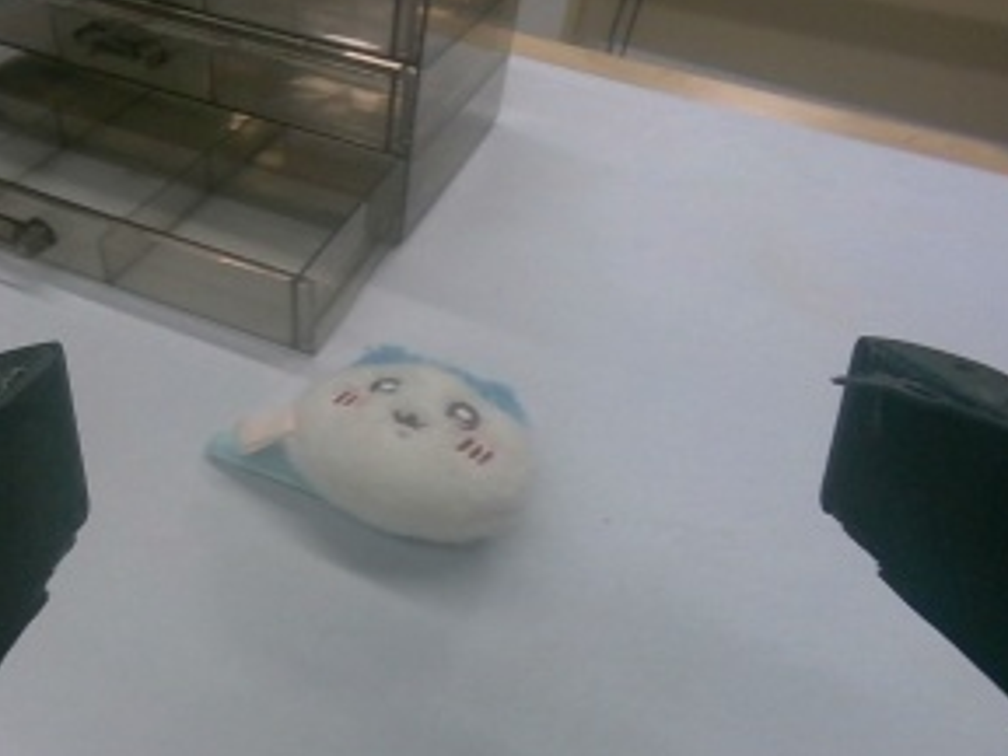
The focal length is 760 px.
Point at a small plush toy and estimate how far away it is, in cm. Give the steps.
Position in the image: (397, 442)
Edges: (292, 404), (526, 487)
Size in pixels = sqrt((526 - 292)^2 + (487 - 404)^2) = 248 px
True size: about 6.2 cm
Depth = focal length * true size / size in pixels = 760 * 6.2 / 248 = 19.0 cm
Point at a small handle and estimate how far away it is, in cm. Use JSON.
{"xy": [26, 236], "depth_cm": 25.2}
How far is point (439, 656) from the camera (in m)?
0.175
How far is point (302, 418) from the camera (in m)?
0.191
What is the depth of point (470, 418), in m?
0.185
